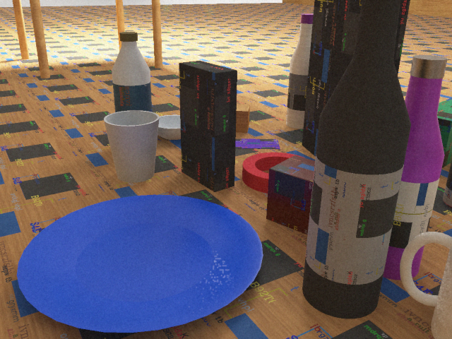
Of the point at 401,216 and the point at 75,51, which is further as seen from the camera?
the point at 75,51

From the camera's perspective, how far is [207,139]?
65.4 cm

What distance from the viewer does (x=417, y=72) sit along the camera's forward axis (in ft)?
1.372

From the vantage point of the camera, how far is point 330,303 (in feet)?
1.396

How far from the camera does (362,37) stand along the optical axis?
35.4 cm

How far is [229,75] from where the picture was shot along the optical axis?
0.619m

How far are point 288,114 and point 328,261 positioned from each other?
1.953ft

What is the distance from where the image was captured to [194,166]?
702 mm

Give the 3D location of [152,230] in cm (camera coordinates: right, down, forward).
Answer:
(-9.2, 7.6, 56.2)

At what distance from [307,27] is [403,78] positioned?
721mm

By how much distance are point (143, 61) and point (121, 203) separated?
0.290 m

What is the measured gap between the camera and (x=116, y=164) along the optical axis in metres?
0.696

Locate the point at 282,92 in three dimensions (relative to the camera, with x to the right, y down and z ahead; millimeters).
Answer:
(159, -219, 1271)

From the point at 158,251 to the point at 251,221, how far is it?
13.7 cm

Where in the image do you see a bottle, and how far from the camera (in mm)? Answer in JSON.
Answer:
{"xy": [299, 75], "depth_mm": 921}

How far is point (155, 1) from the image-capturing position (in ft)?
4.870

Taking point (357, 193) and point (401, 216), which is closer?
point (357, 193)

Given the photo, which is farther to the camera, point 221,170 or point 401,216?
point 221,170

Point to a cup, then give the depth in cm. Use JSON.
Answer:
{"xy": [133, 143], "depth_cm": 66.7}
